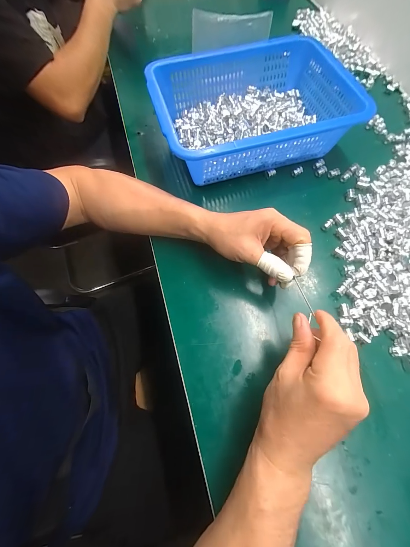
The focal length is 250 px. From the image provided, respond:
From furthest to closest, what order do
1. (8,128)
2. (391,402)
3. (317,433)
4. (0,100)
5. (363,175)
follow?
(8,128) > (0,100) > (363,175) > (391,402) > (317,433)

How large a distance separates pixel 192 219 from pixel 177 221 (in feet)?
0.078

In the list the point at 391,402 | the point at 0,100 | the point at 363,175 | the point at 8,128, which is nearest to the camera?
the point at 391,402

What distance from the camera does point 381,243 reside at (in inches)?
13.81

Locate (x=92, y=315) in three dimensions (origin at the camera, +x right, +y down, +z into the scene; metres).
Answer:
(-0.237, 0.090, 0.531)

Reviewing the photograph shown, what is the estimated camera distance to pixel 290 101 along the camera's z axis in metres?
0.454

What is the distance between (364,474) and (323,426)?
0.140m

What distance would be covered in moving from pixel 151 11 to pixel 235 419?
90.6 cm

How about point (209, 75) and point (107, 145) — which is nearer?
point (209, 75)

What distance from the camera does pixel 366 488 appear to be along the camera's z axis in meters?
0.253

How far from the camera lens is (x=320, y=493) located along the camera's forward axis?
0.251m

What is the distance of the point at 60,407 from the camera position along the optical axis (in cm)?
33.8

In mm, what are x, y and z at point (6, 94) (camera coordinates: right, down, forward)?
(-411, -369, 529)

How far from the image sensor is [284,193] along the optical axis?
415 mm

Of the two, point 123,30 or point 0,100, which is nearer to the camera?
point 0,100

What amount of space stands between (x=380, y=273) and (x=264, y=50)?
41.7 cm

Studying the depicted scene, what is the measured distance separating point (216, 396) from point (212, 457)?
58mm

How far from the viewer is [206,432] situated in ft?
0.895

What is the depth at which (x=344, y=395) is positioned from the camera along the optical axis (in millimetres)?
183

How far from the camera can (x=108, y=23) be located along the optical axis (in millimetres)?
478

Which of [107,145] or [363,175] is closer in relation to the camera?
[363,175]

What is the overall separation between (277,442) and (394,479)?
0.545 ft

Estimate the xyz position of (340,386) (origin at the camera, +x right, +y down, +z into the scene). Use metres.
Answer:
(0.102, 0.085, 0.186)
